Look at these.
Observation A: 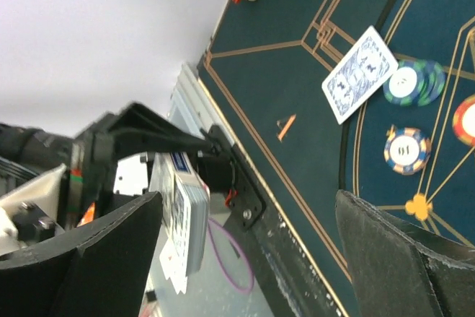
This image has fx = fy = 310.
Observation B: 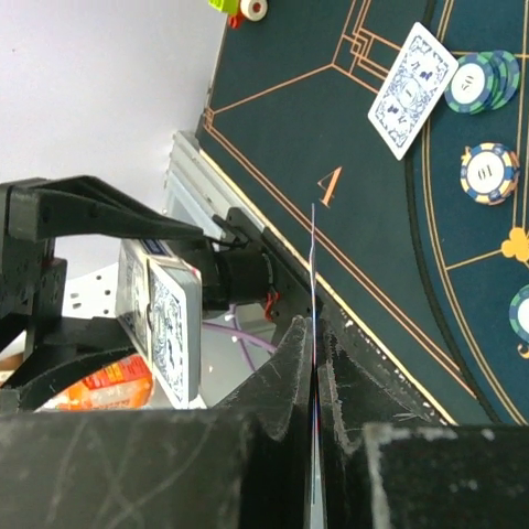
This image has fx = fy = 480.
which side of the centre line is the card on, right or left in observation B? right
